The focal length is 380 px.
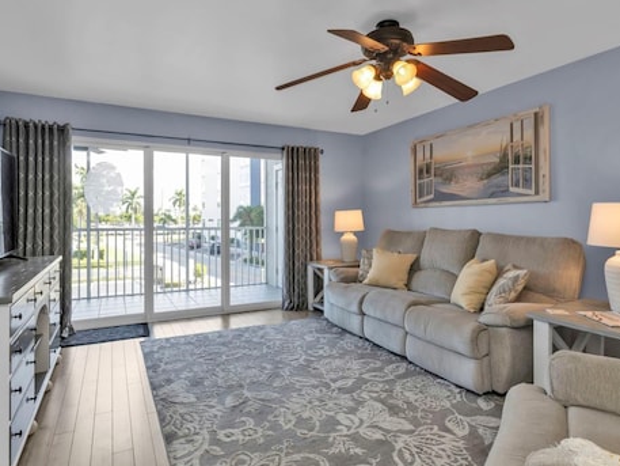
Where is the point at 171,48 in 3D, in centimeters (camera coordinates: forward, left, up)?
(276, 102, 136)

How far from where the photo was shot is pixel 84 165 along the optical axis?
13.8ft

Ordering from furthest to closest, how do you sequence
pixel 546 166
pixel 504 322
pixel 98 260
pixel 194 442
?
1. pixel 98 260
2. pixel 546 166
3. pixel 504 322
4. pixel 194 442

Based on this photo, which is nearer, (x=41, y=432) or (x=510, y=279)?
(x=41, y=432)

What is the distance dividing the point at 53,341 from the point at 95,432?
1.10 m

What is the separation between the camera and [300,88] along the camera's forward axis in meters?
3.62

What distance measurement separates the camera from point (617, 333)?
2081 mm

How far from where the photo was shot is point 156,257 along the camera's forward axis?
4.82 meters

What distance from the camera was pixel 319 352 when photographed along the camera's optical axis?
3464 mm

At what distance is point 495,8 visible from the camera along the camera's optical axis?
2.26 metres

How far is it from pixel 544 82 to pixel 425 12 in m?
1.64

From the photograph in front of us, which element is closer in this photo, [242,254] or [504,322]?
[504,322]

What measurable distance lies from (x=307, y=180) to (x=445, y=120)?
1.86m

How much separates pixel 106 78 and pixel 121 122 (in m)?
0.90

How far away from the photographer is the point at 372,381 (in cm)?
288

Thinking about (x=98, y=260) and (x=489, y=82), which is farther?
(x=98, y=260)

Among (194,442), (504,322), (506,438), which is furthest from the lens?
(504,322)

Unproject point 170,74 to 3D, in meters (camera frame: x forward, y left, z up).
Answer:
(3.24, 1.21, 1.37)

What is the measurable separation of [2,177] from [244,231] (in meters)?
2.90

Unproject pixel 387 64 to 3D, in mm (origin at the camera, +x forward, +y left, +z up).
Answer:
(2278, -463, 1013)

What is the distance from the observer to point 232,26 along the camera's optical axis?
2.45 meters

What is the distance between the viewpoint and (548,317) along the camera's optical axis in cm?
238

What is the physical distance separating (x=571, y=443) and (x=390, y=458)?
1.17m
